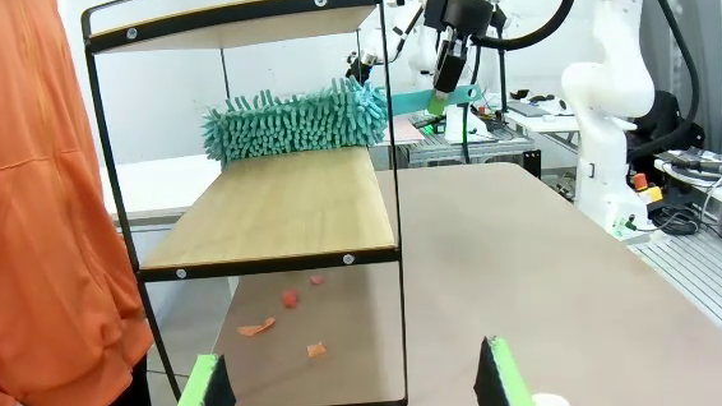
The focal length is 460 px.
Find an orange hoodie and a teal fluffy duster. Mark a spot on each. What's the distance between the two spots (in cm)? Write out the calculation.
Orange hoodie: at (26, 313), depth: about 45.0 cm
Teal fluffy duster: at (346, 115), depth: about 64.5 cm
Gap across the image: about 45.3 cm
Depth gap = 64.5 - 45.0 = 19.5 cm
Total distance = sqrt(gap across the image^2 + depth gap^2) = sqrt(45.3^2 + 19.5^2) = 49.3 cm
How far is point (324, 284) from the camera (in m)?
0.623
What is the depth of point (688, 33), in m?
2.585
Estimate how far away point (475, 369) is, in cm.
41.5
